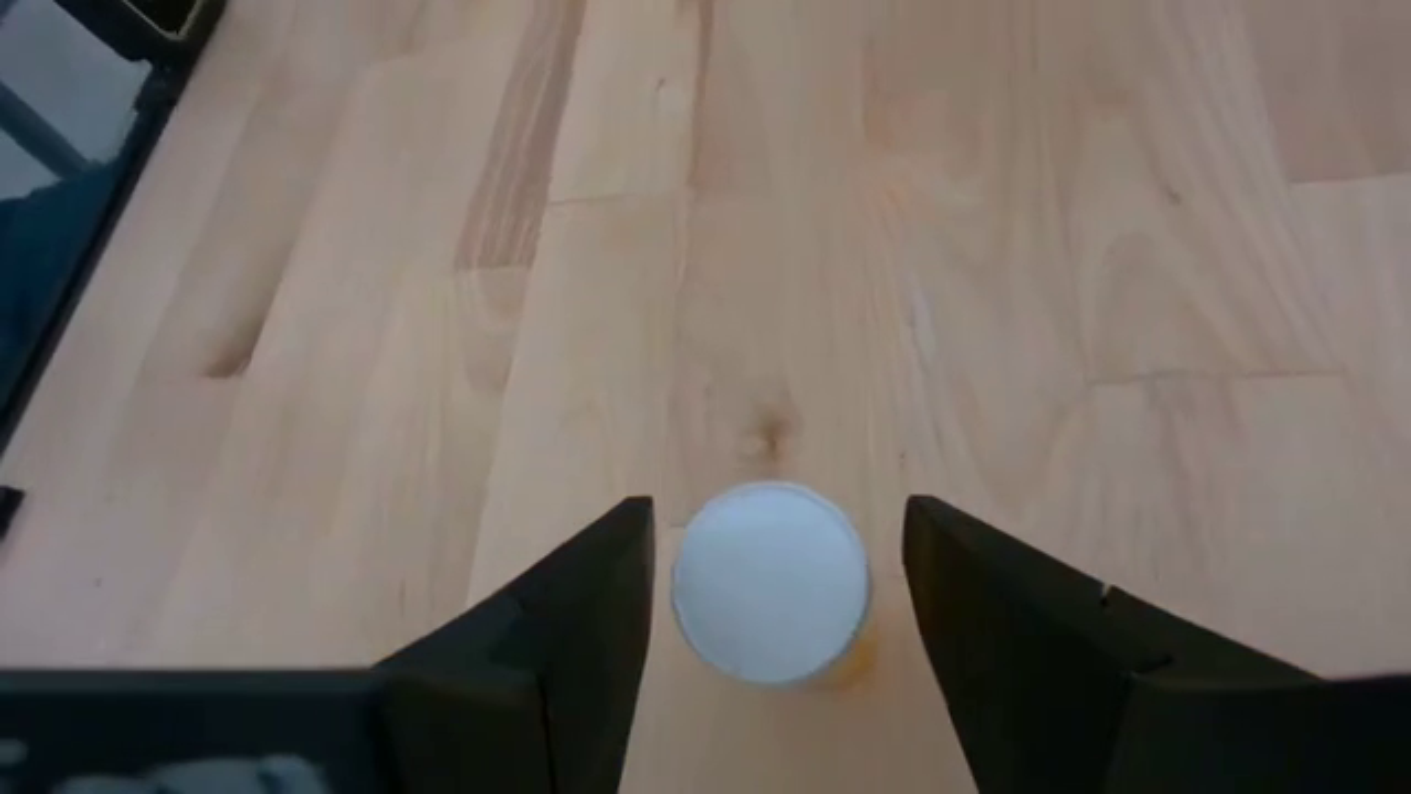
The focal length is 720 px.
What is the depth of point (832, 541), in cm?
9.5
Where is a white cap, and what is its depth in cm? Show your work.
Location: (772, 563)
Opposite edges: (770, 481), (770, 684)
Size in pixels = 684 - 481 = 203 px
Physical size ~ 2.6 cm
Distance = focal length * physical size / size in pixels = 720 * 2.6 / 203 = 9.2 cm
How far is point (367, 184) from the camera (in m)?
0.239
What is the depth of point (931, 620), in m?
0.095
